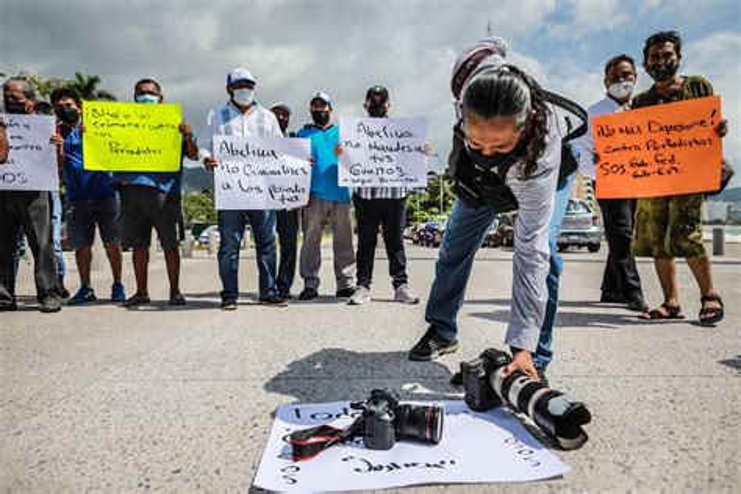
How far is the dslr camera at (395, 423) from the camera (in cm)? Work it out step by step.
Edges: (358, 419), (443, 419)
Actual span: about 27.4 cm
Span in pixels = 443 - 358 = 85 px
Focal length: about 520 px
Distance from the camera = focal length * actual span / span in pixels = 520 * 27.4 / 85 = 167.6 cm
